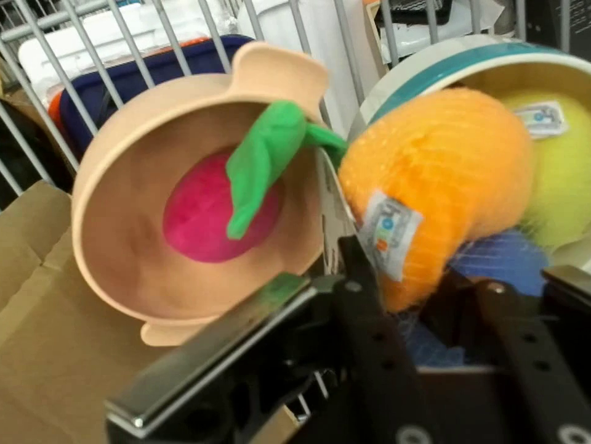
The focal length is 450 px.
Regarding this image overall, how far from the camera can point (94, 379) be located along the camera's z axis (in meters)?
0.22

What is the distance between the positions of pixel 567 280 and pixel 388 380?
0.235 feet

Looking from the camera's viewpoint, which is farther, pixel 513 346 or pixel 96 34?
pixel 96 34

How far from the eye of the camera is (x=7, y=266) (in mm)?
202

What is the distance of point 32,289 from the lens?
207 mm

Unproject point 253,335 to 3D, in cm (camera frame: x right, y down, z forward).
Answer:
(-0.9, 2.6, 10.2)

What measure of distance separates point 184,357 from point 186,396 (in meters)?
0.01

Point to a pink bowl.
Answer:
[117, 185]

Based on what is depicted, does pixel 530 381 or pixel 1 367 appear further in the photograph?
pixel 1 367

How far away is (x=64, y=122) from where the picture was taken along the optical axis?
61.1 cm

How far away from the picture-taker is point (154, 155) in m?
0.20

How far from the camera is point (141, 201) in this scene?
207mm

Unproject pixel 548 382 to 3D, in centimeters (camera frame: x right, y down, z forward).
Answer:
(4.6, 2.9, 8.0)

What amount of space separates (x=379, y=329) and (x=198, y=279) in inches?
5.64

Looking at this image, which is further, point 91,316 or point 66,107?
point 66,107

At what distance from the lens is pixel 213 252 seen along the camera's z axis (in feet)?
0.74

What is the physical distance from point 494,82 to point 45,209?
0.22 meters

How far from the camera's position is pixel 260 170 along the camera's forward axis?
16.8cm
